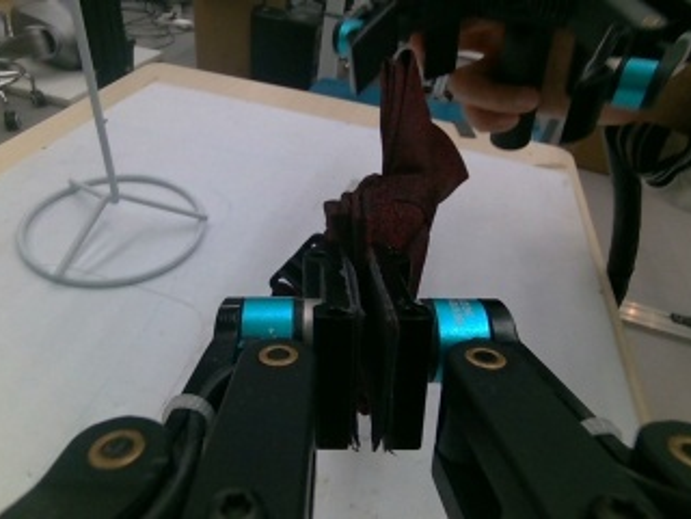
<question>What's the 3D distance point <171, 189> to point <139, 42>?</question>
<answer>2550 millimeters</answer>
<question>Which is closer: point <132, 360>, point <674, 284>?</question>
<answer>point <132, 360></answer>
<question>How far does point <132, 360> sit from point <251, 176>?</question>
<answer>221 millimeters</answer>
<question>If you measured straight from point <130, 156> to point <674, 284> with a ruler, what would you get?</question>
<answer>1716 millimeters</answer>
<question>I'd like the distance from the camera to point <35, 362>.</question>
<answer>252 millimeters</answer>
